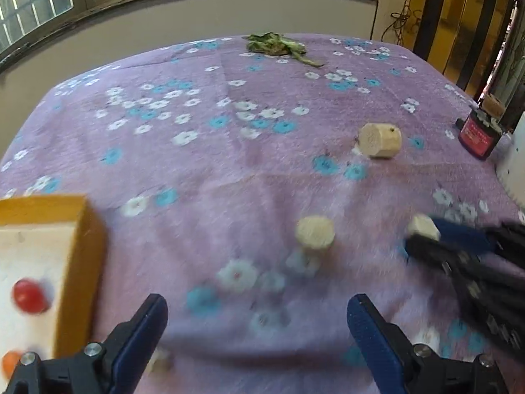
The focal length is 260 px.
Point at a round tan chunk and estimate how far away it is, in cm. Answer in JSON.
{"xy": [314, 231], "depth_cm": 16.8}
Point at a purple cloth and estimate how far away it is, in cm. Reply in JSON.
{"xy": [201, 149], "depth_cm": 23.6}
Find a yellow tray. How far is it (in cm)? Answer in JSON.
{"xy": [39, 209], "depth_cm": 16.7}
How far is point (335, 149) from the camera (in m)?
0.232
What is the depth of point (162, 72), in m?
0.347
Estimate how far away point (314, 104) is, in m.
0.280
